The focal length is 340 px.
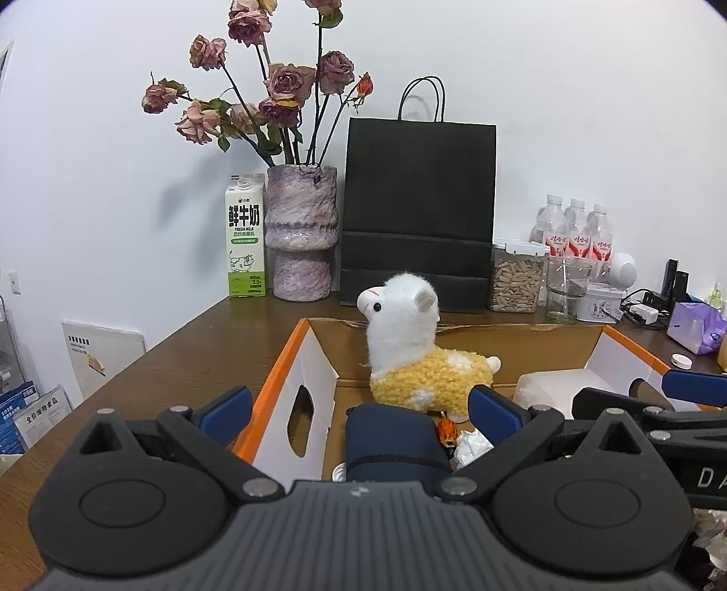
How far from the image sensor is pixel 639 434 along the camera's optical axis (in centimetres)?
6.7

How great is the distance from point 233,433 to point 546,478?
0.113 metres

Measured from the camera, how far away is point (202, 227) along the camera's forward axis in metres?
0.701

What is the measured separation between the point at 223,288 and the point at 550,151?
2.563 ft

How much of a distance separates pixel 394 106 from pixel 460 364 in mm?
544

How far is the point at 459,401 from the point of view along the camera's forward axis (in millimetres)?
263

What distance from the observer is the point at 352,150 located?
1.737ft

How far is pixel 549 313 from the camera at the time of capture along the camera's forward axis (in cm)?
55.2

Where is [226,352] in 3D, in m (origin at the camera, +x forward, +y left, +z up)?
(0.401, 0.169, -0.060)

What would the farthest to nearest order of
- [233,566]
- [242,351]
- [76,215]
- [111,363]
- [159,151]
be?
[111,363], [76,215], [159,151], [242,351], [233,566]

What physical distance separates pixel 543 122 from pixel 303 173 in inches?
19.81

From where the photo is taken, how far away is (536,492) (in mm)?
52

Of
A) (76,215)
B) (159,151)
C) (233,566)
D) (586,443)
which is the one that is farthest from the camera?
(76,215)

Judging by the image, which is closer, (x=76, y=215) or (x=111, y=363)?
(x=76, y=215)

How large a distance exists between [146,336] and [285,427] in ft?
2.707

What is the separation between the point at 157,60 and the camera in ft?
1.898

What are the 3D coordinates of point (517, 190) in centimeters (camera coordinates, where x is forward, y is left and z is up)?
(61.3, -31.9, 23.2)

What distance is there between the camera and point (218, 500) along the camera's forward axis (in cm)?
5.2

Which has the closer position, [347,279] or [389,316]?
[389,316]

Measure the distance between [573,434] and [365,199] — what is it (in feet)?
1.695

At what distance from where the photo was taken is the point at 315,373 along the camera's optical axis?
28.0 cm

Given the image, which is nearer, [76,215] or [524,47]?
[524,47]

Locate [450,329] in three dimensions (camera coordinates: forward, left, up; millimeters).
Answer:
(317, -86, -25)
